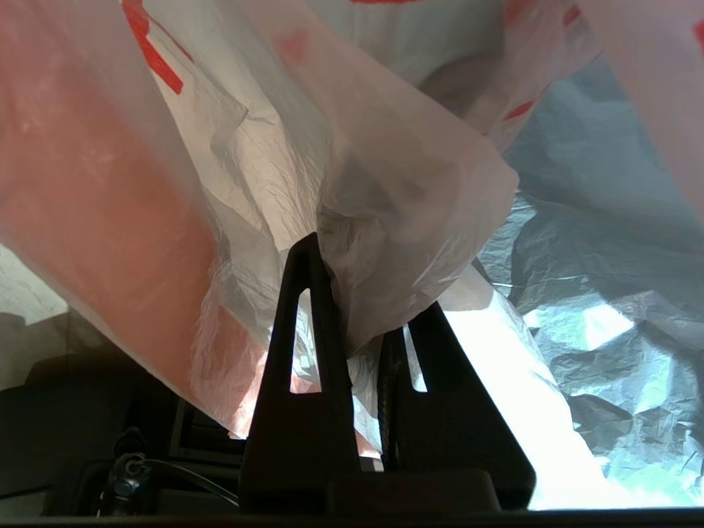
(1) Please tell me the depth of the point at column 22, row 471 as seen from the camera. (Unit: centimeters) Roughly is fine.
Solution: 34
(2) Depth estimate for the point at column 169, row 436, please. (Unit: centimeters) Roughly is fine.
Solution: 39
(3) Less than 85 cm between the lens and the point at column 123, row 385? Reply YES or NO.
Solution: YES
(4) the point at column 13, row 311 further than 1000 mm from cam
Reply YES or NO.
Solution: NO
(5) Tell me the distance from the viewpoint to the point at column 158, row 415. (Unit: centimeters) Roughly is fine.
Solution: 42
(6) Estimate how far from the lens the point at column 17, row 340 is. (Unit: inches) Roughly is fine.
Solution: 19
